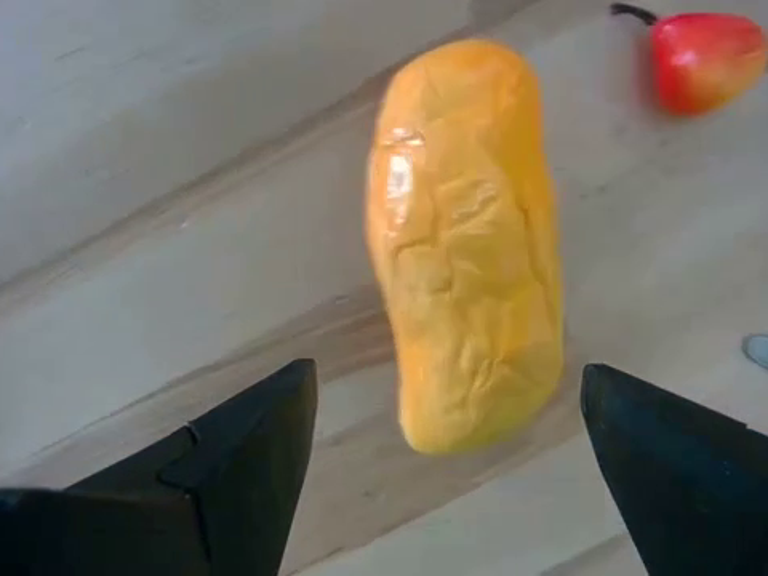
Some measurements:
### Let me know the depth of the elongated orange-yellow fruit. (Unit: metres)
0.129 m

### Tell me the width of the elongated orange-yellow fruit in the real world. (Unit: metres)
0.049 m

### how long is the elongated orange-yellow fruit actually, not in the image
(Unit: metres)
0.110 m

